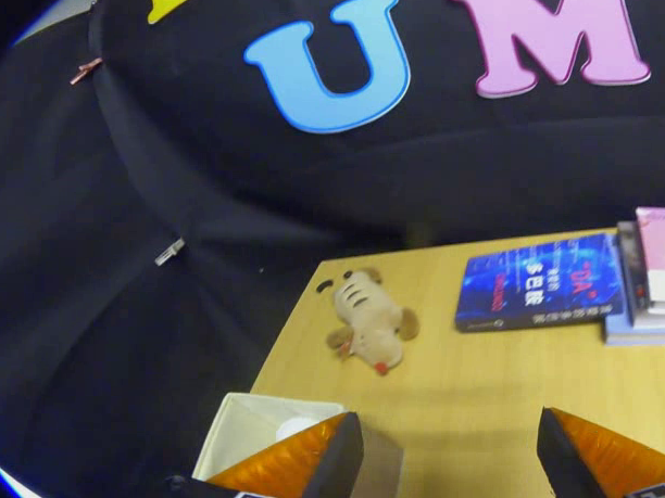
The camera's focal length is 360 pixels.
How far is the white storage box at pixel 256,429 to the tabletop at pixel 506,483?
352 mm
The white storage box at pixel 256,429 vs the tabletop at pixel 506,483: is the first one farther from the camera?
yep
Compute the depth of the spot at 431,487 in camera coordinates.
346 mm
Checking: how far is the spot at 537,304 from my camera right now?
456 mm
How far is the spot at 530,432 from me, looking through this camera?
344 mm
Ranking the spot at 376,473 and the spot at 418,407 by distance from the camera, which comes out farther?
the spot at 418,407
